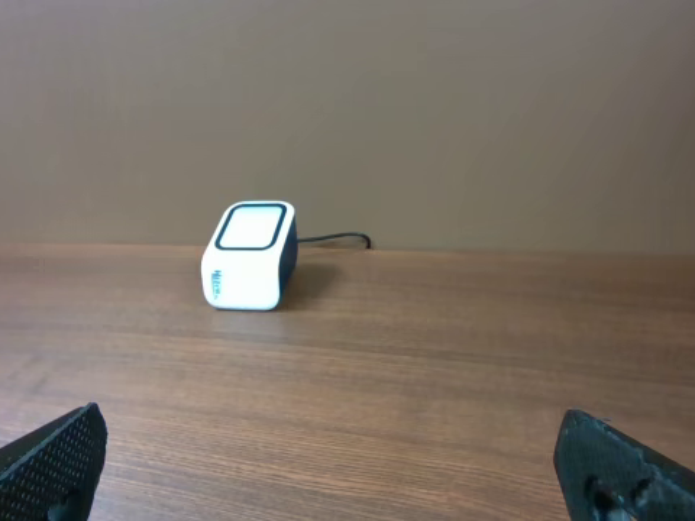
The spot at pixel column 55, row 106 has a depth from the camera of 64.8 centimetres.
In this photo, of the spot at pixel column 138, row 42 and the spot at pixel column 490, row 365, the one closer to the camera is the spot at pixel column 490, row 365.
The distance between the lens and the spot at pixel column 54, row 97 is 64.3 centimetres.
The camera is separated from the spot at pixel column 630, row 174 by 55.4 centimetres.
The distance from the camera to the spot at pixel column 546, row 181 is 57.4 centimetres.
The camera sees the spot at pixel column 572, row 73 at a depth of 51.8 centimetres.
